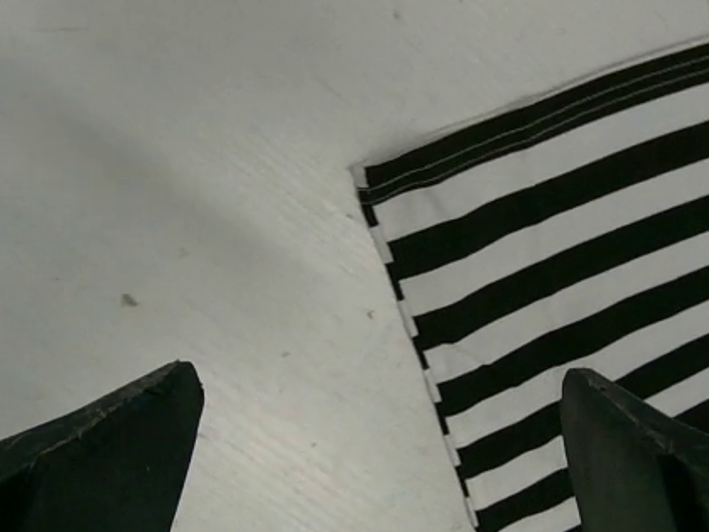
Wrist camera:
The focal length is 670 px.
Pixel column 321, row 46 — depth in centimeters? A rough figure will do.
29 cm
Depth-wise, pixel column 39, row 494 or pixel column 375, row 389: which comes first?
pixel column 39, row 494
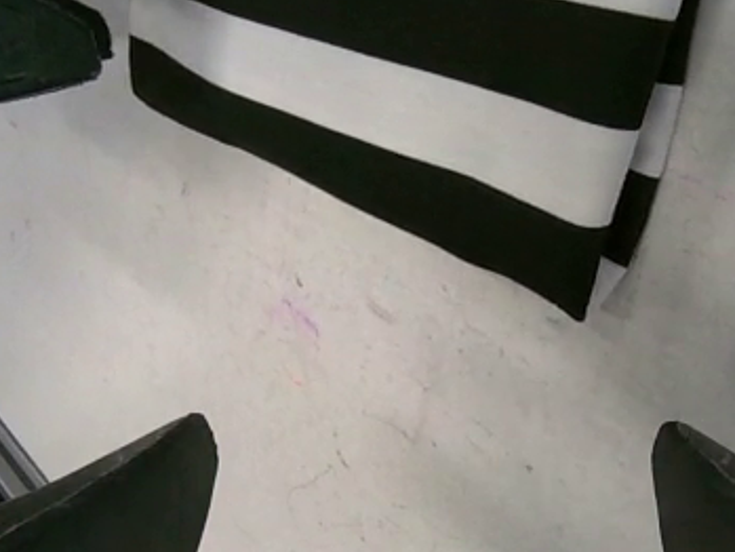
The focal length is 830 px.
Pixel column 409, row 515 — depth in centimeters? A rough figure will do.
24 cm
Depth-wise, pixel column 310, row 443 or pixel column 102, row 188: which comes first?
pixel column 310, row 443
